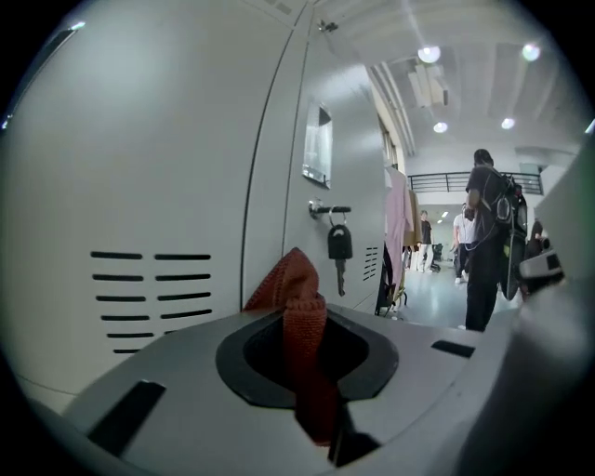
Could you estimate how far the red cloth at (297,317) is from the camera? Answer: I'd estimate 0.08 metres.
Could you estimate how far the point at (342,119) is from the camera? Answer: I'd estimate 0.17 metres.
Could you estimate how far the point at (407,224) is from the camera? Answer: I'd estimate 0.94 metres.
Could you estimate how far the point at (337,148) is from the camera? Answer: I'd estimate 0.16 metres.
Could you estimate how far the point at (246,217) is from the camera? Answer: I'd estimate 0.09 metres.
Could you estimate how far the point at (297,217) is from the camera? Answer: I'd estimate 0.12 metres.
